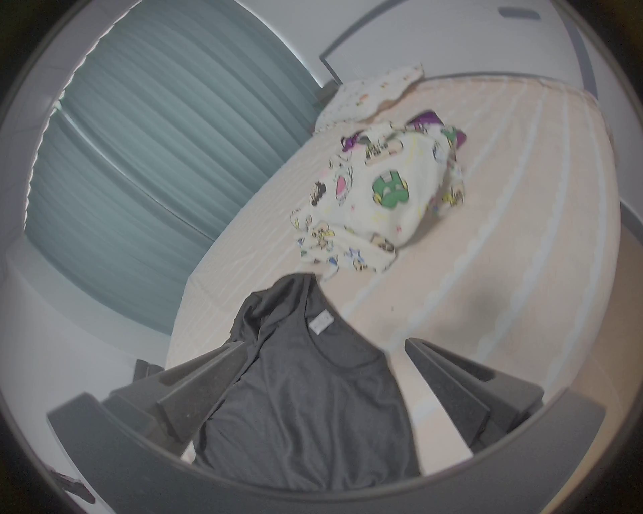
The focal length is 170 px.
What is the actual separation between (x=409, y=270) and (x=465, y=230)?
92mm

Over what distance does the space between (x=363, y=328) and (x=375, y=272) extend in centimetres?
8.0

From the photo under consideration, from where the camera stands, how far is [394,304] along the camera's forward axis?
200mm

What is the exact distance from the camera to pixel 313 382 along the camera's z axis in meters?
0.20

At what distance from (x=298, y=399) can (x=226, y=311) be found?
370 millimetres

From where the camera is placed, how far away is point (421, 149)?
166mm

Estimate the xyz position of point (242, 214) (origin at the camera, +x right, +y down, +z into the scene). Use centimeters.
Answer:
(-50.1, -27.4, 103.7)

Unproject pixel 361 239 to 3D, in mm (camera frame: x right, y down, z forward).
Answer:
(56, -25, 240)

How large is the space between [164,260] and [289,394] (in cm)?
193.5

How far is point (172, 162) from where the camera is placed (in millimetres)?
1021

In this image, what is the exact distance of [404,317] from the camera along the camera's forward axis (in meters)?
0.18

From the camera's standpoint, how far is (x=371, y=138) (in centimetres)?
24.3

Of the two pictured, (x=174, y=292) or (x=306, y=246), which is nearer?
(x=306, y=246)

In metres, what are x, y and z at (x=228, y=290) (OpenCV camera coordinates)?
(-0.305, 0.109, 0.526)

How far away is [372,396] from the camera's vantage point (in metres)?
0.15

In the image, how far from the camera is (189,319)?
68.3 centimetres

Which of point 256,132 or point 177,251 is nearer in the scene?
point 256,132

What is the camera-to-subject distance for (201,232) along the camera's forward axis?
1410mm

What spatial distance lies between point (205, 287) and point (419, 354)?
91.3cm

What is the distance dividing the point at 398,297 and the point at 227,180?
1585 mm

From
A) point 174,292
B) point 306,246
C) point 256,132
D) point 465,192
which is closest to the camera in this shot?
point 465,192

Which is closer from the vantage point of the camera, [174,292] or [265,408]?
[265,408]

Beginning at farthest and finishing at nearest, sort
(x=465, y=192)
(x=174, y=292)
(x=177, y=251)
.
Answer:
1. (x=174, y=292)
2. (x=177, y=251)
3. (x=465, y=192)
